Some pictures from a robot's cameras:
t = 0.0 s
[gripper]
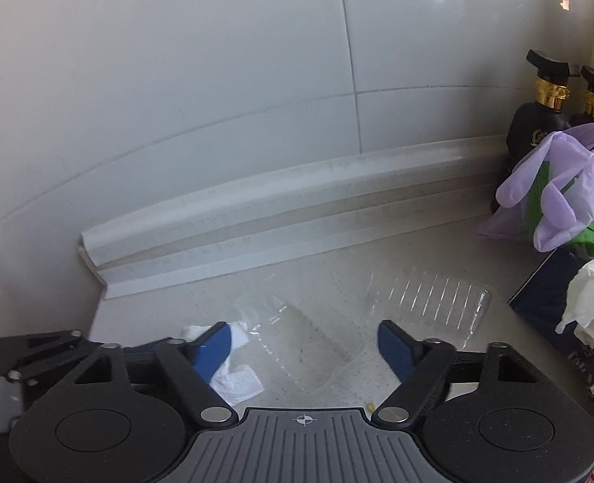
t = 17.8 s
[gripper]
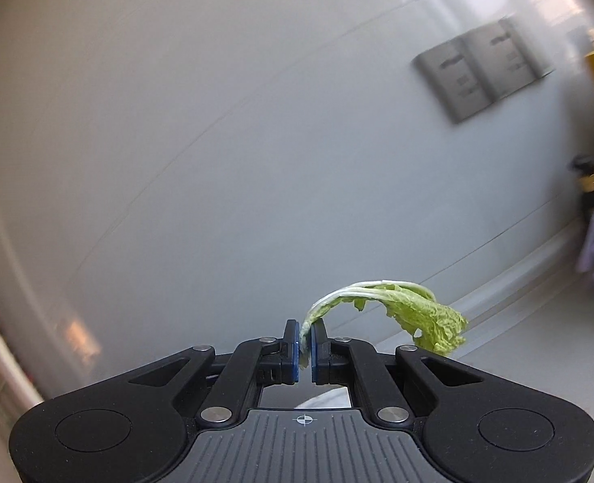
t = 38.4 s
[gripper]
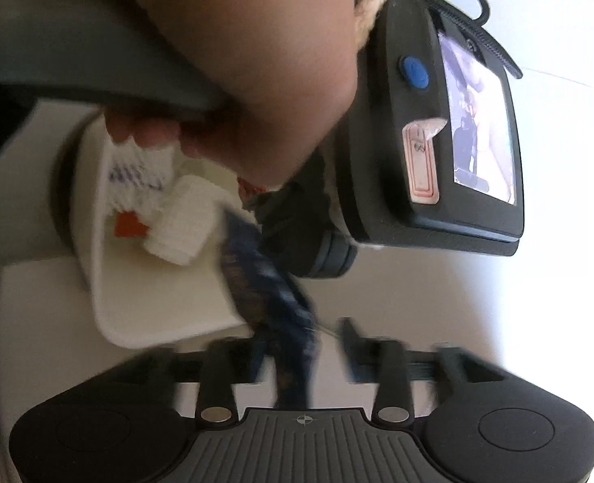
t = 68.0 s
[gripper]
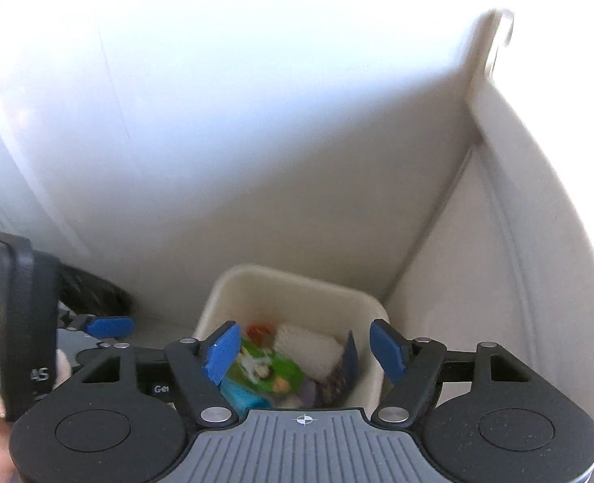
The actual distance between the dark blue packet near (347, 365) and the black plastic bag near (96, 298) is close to 600 mm.
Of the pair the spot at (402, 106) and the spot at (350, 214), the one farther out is the spot at (350, 214).
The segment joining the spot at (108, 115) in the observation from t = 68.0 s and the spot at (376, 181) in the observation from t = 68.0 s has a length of 305 mm.
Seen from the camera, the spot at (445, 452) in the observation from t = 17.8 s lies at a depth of 40 mm.
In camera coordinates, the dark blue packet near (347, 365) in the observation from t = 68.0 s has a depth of 398 mm.
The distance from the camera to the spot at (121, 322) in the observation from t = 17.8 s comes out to 459 mm.
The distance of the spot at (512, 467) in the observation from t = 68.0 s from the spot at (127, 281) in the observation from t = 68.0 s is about 706 mm.
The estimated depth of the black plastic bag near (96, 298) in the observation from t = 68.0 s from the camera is 611 mm.
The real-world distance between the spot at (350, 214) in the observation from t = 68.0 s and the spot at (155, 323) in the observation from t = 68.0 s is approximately 634 mm.
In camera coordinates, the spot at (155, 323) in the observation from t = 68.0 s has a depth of 722 mm.
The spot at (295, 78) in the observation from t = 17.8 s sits 309 mm from the camera.
